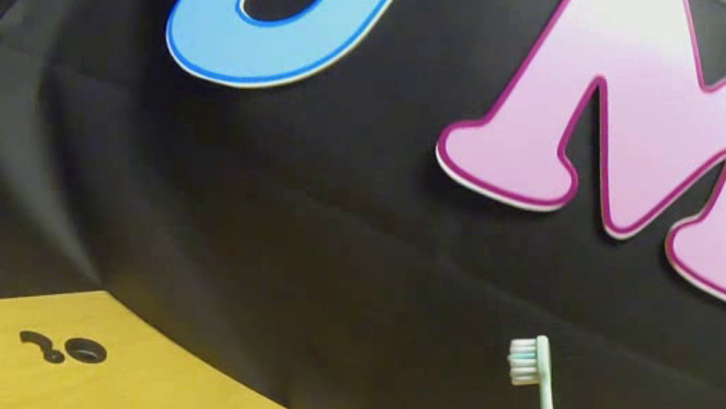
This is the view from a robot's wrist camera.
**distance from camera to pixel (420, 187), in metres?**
0.358

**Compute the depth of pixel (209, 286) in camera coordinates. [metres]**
0.445

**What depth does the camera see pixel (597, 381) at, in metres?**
0.302

